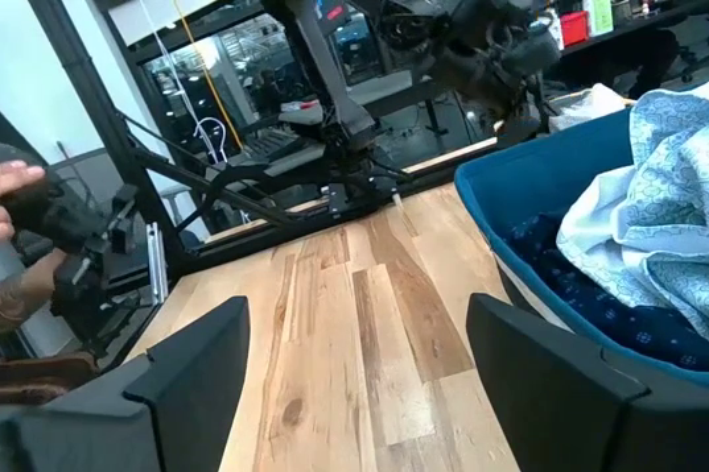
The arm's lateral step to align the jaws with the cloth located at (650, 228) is 160 millimeters right.
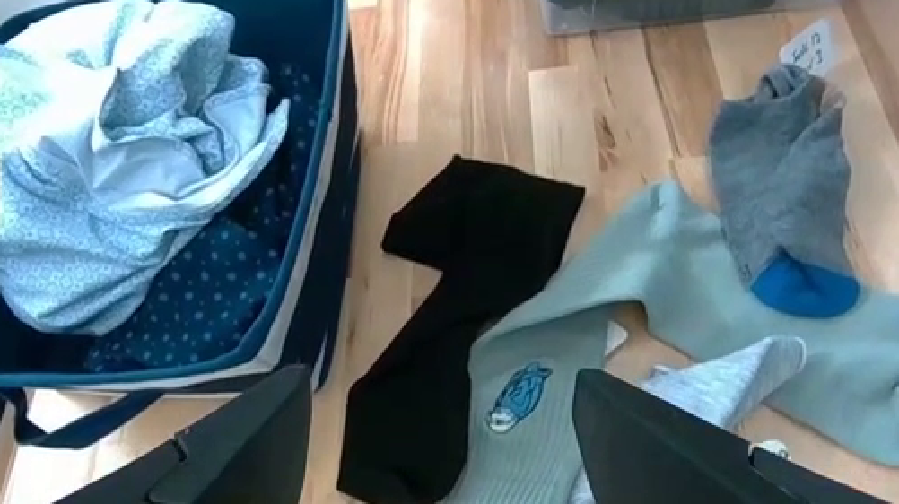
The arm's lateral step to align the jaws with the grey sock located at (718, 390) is 157 millimeters right.
